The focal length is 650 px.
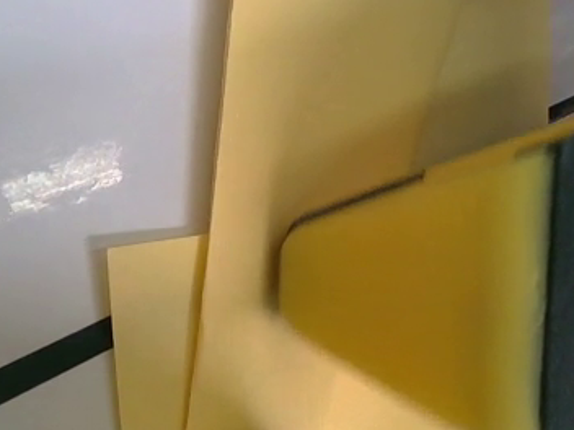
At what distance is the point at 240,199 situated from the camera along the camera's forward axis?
9.2 cm

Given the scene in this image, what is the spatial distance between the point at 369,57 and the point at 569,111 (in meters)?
0.075

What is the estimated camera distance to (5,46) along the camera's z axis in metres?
0.073

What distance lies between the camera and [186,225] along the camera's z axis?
0.088m

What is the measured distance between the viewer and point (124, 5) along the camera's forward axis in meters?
0.083

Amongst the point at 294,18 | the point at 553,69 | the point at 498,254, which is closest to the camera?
the point at 498,254

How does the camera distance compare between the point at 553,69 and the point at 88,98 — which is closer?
the point at 88,98

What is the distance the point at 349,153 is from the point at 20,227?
0.054m

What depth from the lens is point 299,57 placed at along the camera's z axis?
9.8 centimetres

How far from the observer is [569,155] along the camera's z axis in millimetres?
68

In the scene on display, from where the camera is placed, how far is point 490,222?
71mm

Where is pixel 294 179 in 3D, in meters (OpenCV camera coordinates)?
(0.001, -0.005, 0.098)

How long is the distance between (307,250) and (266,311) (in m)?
0.013

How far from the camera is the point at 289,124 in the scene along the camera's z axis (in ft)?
0.320

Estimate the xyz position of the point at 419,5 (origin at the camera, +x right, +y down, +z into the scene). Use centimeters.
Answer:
(2.4, -3.7, 11.8)

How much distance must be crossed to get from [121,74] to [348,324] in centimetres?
4.4

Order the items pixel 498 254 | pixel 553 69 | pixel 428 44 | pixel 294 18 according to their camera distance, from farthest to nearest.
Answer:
pixel 553 69 → pixel 428 44 → pixel 294 18 → pixel 498 254

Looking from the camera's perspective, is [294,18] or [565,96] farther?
[565,96]

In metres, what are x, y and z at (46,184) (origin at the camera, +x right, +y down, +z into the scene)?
(-0.029, -0.004, 0.076)

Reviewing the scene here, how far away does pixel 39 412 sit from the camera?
7.4 centimetres

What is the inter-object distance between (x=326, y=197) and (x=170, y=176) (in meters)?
0.027

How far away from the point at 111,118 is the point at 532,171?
0.165ft

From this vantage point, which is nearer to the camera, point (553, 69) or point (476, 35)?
point (476, 35)
